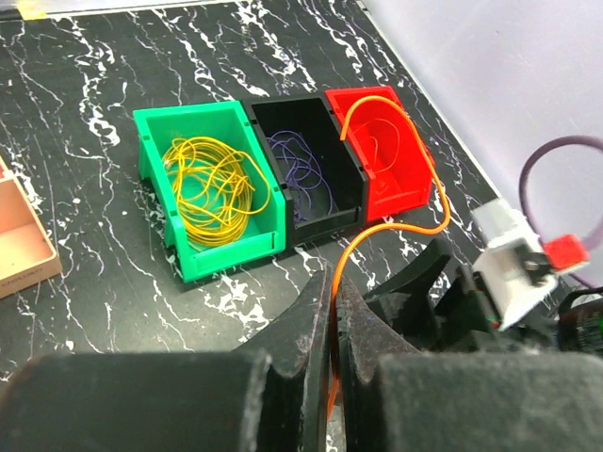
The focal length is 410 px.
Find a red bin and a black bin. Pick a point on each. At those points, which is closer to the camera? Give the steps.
Red bin: at (401, 200), depth ≈ 57.3 cm
Black bin: at (328, 227), depth ≈ 51.5 cm
Compare the depths: 51.5 < 57.3
Closer to the camera: black bin
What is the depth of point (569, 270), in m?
0.24
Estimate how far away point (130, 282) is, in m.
0.43
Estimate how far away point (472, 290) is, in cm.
28.2
